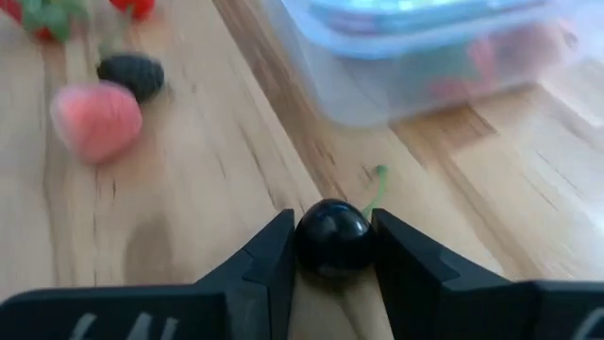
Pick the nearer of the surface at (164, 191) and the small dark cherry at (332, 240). Of the surface at (164, 191) and the small dark cherry at (332, 240), nearest the camera position is the small dark cherry at (332, 240).
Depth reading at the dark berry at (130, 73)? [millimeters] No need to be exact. The dark berry at (130, 73) has a depth from the camera of 133mm.
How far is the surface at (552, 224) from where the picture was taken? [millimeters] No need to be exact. The camera depth at the surface at (552, 224) is 113mm.
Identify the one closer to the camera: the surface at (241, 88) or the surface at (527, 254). The surface at (241, 88) and the surface at (527, 254) differ in depth, and the closer of them is the surface at (527, 254).
